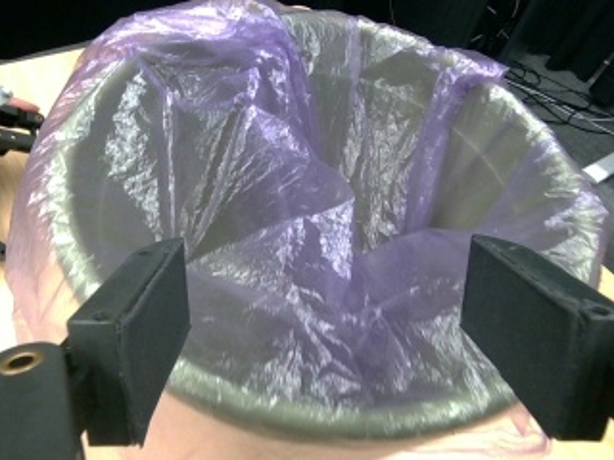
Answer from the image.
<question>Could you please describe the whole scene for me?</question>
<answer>A round, grey-green bin lined with a thin, see-through purple plastic bag stands on a light wooden surface, seen from above. Two dark gripper fingers reach in from the left and right sides. Some black cables lie on a dark area in the upper right.</answer>
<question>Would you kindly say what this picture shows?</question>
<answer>It shows a gripper's view looking down into a round bin lined with a translucent purple bag.</answer>
<question>Tell me the distance between the surface at <321, 183> and the surface at <54, 232>. Use centimetres. No need to be exact. Just the number.</question>
<answer>11</answer>
<question>Pick the nearer of the surface at <54, 232> and the surface at <210, 85>.</question>
<answer>surface at <54, 232></answer>
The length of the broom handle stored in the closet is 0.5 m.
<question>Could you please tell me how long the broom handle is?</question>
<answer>0.5 m</answer>
<question>Compute the depth of the bag at <315, 221> in camera coordinates. Use centimetres. No need to be exact. Just the number.</question>
<answer>18</answer>
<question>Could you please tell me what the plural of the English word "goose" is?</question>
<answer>Geese</answer>
<question>How far is the bin at <306, 407> from the bag at <315, 221>? Use centimetres. No need to be exact. Just the number.</question>
<answer>8</answer>
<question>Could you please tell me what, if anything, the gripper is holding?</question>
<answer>The gripper's fingers are open, with nothing held between them.</answer>
